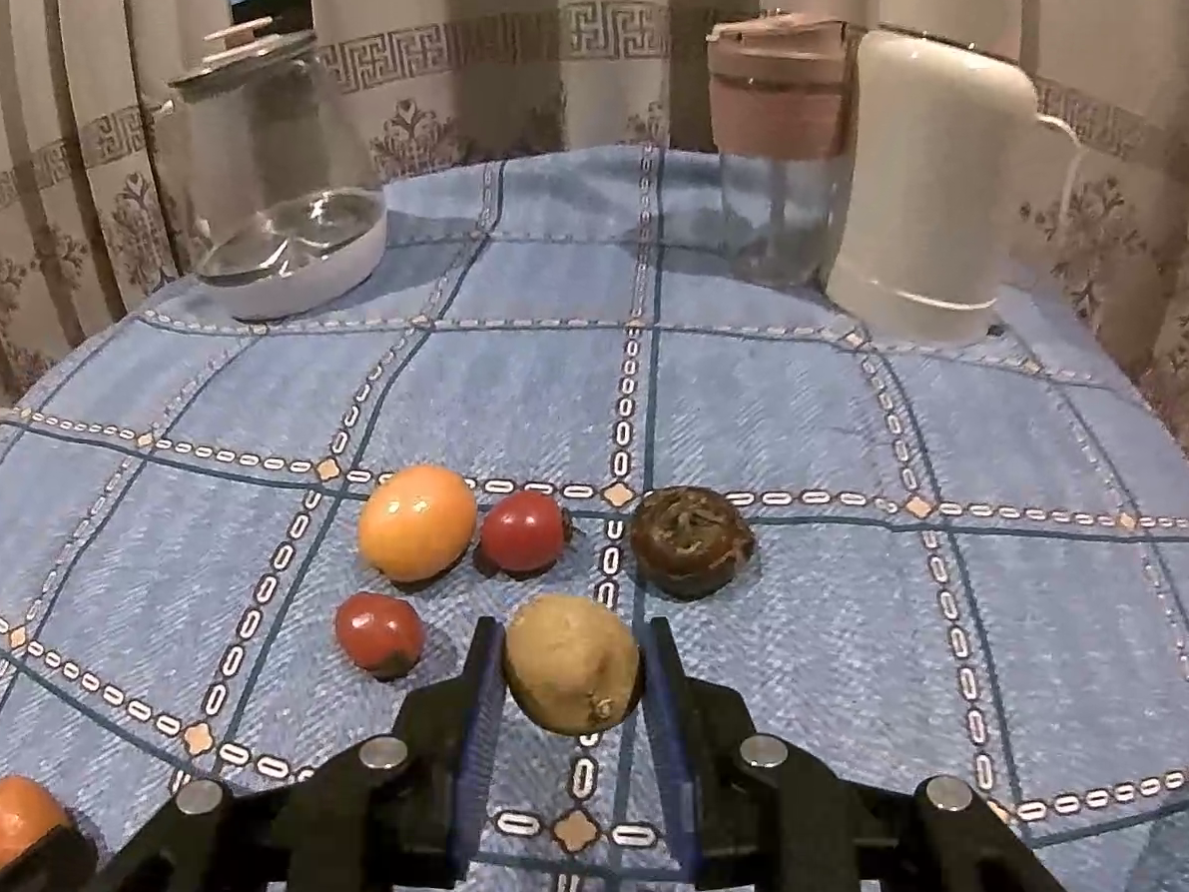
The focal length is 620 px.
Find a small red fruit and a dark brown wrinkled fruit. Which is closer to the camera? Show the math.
Small red fruit: at (377, 634), depth ≈ 17.6 cm
Dark brown wrinkled fruit: at (692, 541), depth ≈ 19.7 cm
Compare the depths: 17.6 < 19.7
Answer: small red fruit
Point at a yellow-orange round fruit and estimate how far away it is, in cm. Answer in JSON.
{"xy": [417, 521], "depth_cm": 20.0}
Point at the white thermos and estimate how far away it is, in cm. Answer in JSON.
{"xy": [934, 150], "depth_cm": 25.2}
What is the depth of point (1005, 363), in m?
0.298
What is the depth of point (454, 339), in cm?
32.7
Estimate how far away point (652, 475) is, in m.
0.246
